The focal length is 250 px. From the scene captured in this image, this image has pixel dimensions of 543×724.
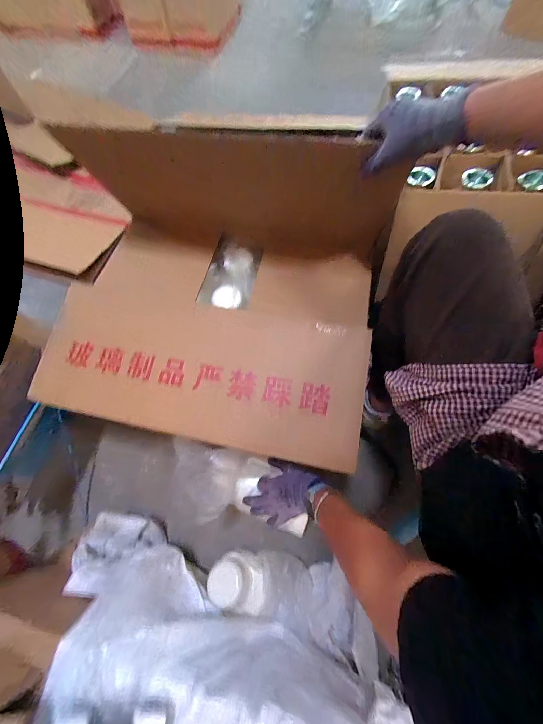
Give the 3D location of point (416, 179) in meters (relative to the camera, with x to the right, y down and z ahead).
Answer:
(0.294, -0.370, 0.514)

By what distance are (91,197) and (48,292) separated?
42.9cm

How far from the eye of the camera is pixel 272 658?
1.453 feet

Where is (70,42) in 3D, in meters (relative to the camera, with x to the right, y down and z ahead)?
(-1.188, -1.890, 1.499)

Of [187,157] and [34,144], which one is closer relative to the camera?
[187,157]

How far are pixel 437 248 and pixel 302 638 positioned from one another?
29.85 inches

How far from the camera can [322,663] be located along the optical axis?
0.453m

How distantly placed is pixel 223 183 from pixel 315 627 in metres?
0.943

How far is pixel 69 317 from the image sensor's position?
0.536m

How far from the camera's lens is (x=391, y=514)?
23.92 inches

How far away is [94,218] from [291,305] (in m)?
0.991

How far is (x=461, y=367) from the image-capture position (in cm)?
32.0

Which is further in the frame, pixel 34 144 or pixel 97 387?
pixel 34 144

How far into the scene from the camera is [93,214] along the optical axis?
1.008 meters

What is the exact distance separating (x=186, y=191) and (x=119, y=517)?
29.87 inches

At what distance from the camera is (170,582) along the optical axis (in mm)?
512

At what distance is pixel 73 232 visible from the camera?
36.57 inches

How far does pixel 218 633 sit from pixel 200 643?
0.035 meters

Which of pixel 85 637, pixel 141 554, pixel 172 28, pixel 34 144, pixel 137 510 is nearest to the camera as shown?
pixel 85 637

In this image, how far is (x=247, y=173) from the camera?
0.492m

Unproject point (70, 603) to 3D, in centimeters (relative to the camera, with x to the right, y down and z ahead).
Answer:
(-39.3, 47.5, 49.7)

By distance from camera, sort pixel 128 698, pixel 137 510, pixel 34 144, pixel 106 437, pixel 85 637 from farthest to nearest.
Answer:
pixel 34 144 > pixel 106 437 > pixel 137 510 > pixel 85 637 > pixel 128 698

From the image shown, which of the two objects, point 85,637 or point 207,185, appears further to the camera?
point 207,185
